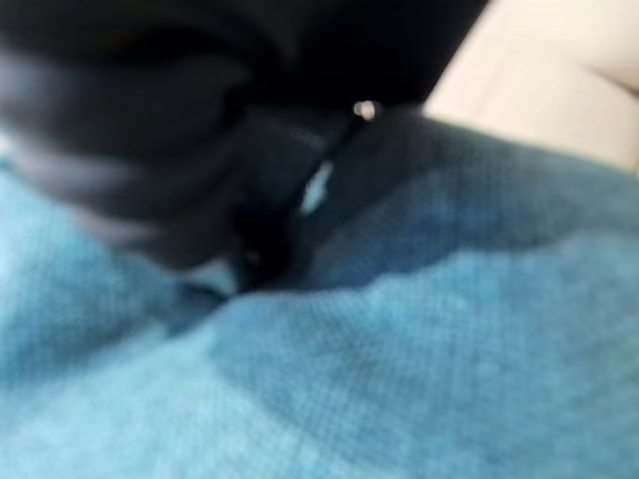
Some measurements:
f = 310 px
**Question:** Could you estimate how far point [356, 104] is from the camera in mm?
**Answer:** 86

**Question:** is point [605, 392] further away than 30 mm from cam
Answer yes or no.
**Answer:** Yes

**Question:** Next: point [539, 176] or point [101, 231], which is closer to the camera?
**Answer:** point [101, 231]

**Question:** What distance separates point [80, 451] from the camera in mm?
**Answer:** 77

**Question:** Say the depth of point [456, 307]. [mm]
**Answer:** 79

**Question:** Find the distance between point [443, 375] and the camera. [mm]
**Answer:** 75

